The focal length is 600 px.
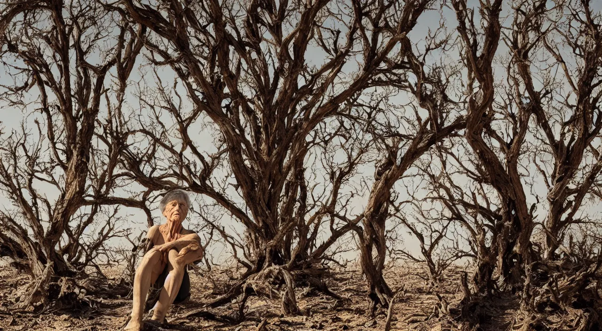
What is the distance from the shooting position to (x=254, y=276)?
897cm

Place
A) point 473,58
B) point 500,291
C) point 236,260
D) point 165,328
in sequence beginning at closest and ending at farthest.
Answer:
point 165,328 < point 473,58 < point 500,291 < point 236,260

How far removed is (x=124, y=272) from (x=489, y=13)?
7.61 metres

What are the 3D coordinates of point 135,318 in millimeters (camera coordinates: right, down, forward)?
(-1663, 1535, 6070)

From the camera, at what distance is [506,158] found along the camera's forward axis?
9219 millimetres

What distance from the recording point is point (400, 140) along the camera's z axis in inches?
376

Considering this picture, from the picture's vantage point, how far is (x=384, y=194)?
28.0ft

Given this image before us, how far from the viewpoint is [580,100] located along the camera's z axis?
33.0 ft

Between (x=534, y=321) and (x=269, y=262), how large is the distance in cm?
396

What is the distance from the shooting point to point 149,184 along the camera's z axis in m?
9.60

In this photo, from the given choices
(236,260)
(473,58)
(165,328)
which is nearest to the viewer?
(165,328)

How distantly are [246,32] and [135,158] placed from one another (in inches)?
110

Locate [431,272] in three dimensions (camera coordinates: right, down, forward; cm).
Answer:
(229, 188, 1059)

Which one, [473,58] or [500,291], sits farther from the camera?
[500,291]

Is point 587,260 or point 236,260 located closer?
point 587,260

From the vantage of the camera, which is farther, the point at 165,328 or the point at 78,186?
the point at 78,186

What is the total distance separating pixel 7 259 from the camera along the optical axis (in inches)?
404

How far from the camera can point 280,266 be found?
8.59 metres

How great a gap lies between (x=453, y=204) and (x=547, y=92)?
268cm

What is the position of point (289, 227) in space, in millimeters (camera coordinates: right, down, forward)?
(-160, 866, 8391)

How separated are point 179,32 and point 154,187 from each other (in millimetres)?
2473

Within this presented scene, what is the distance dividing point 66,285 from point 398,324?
4.69 meters

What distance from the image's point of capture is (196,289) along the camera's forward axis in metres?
10.7
